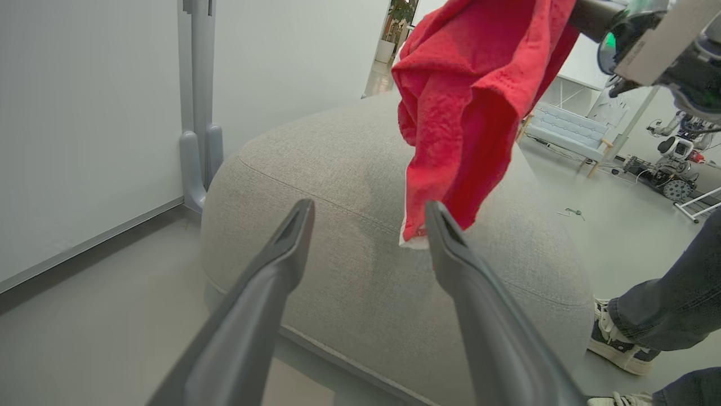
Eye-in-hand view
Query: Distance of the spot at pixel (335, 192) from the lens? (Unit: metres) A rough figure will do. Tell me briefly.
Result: It's roughly 0.35 metres from the lens.
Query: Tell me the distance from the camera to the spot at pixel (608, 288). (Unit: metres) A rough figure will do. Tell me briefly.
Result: Around 1.16 metres.
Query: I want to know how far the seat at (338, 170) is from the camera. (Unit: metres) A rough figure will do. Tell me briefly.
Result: Depth: 0.37 metres.
